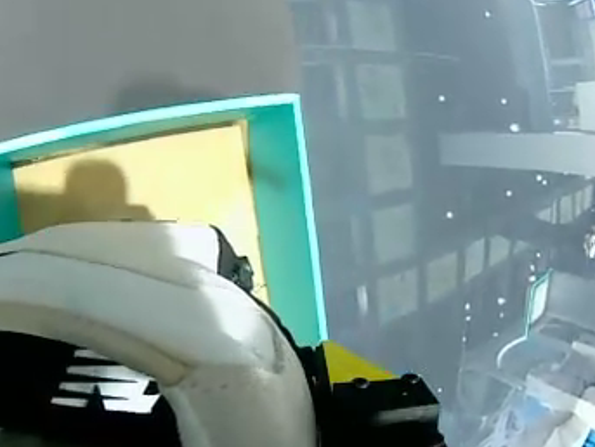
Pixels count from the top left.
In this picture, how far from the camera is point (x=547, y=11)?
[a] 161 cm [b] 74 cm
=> b
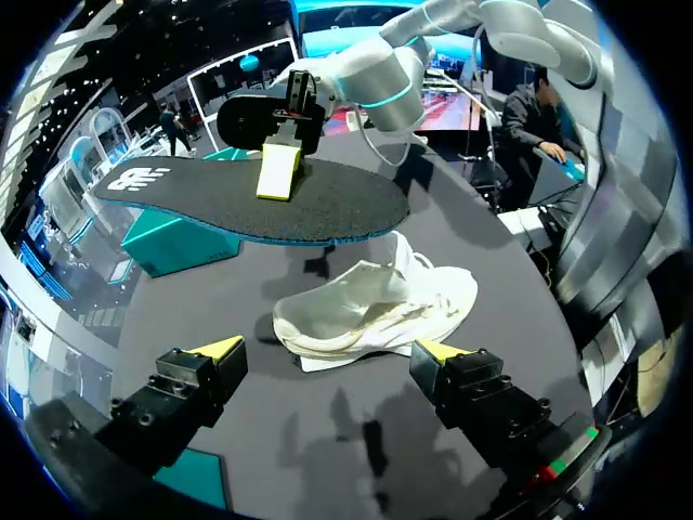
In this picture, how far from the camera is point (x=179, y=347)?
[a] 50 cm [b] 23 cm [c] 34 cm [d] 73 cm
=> c
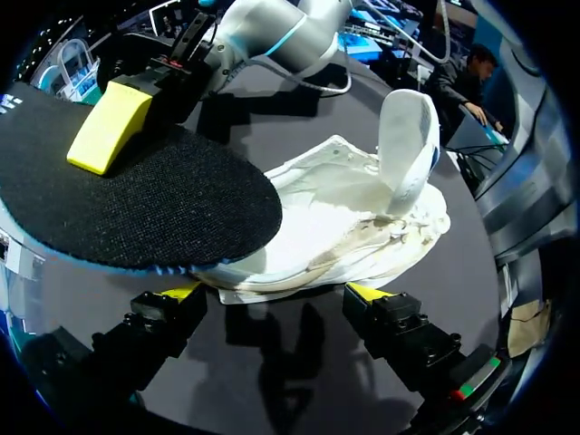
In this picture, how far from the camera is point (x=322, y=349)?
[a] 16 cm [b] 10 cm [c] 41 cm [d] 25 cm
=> a
